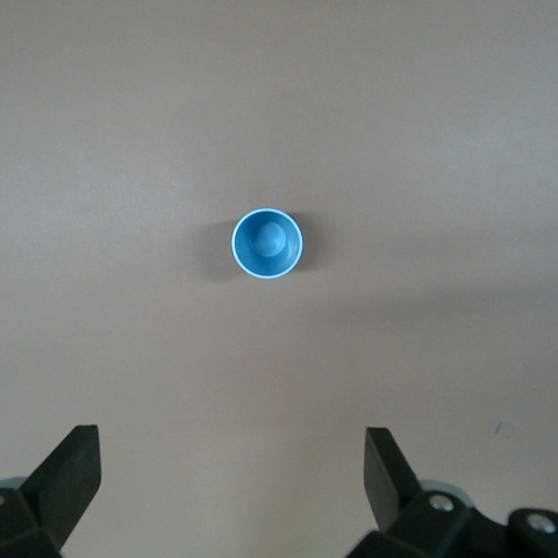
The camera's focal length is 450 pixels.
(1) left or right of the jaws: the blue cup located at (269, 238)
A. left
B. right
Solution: B
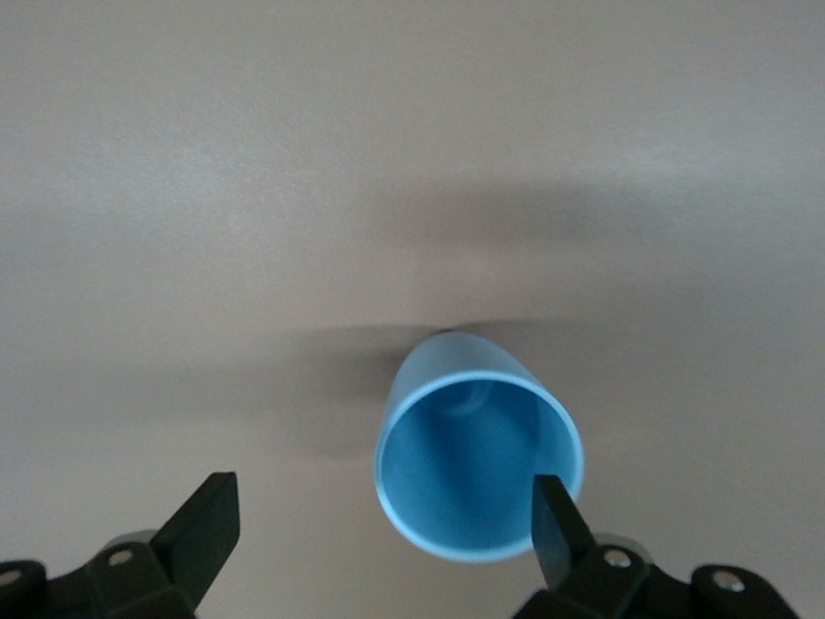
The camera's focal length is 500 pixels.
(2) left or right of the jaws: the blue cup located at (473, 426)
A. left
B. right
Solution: B
